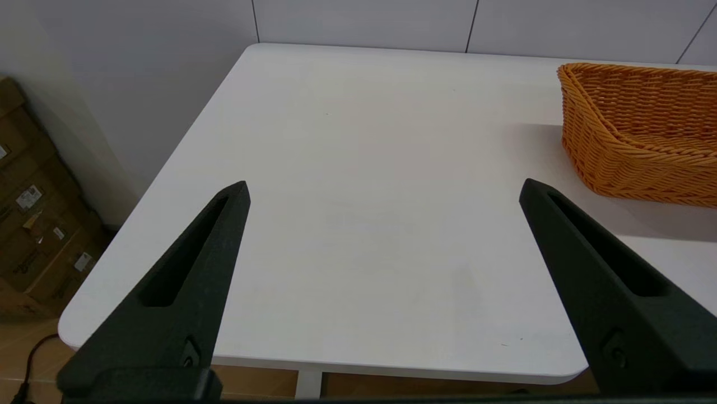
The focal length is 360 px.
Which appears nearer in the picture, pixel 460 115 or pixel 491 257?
pixel 491 257

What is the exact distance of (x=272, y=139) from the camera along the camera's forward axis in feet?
1.502

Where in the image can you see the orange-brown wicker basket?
(645, 134)

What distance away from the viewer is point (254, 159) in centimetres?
42.8

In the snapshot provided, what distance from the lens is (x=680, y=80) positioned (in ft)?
1.473

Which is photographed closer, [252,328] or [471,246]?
[252,328]

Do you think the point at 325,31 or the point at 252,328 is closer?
the point at 252,328

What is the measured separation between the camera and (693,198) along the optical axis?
0.391 meters

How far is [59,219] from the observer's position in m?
0.998

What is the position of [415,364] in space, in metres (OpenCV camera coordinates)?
(0.038, 0.116, 0.267)

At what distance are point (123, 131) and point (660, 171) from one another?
100.7 cm

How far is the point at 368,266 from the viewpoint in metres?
0.326

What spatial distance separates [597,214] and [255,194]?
37.2 cm

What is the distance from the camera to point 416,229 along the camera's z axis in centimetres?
36.2

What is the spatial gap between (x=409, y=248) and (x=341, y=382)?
0.653 meters

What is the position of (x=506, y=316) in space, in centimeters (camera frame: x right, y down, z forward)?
(11.8, 9.0, 29.9)

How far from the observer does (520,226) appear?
37.2 centimetres

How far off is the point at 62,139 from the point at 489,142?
1.009 metres
